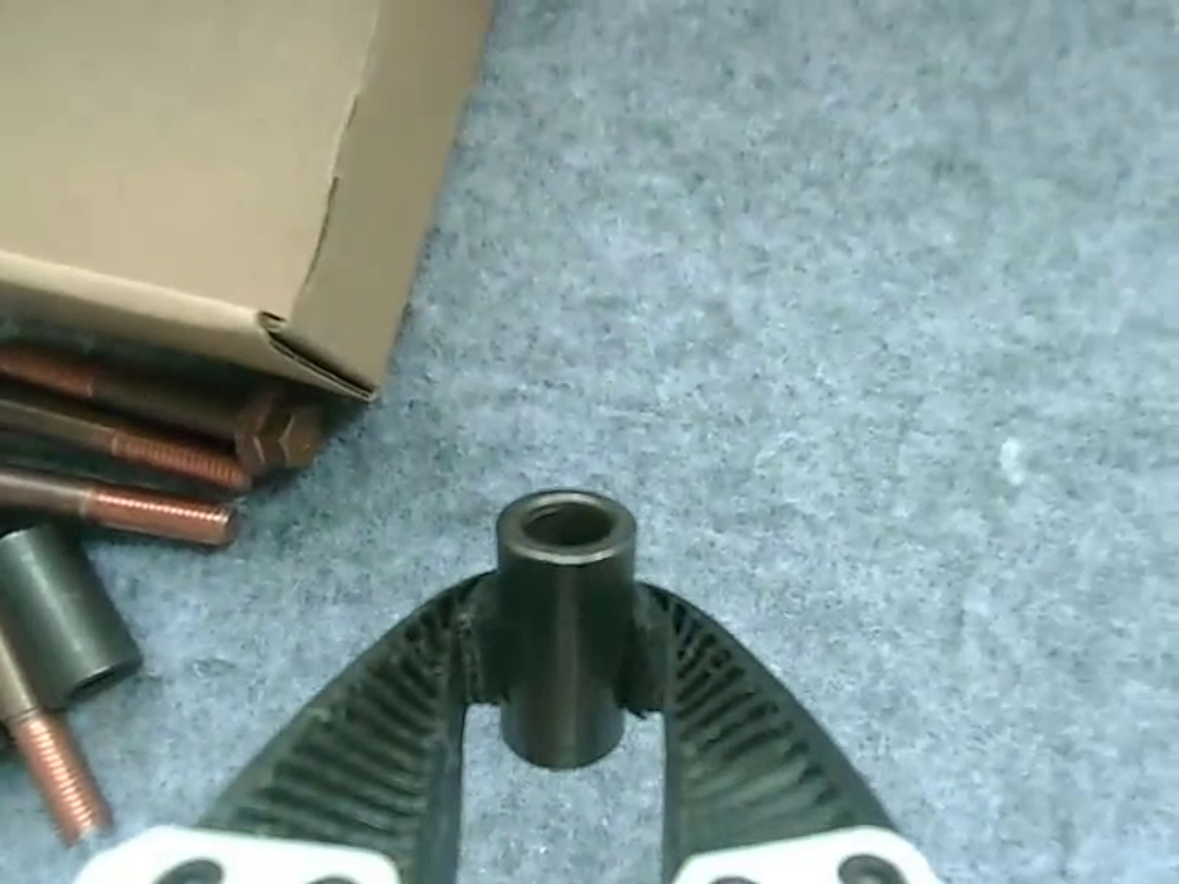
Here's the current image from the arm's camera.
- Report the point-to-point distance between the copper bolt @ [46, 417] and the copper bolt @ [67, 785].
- roughly 7.5 centimetres
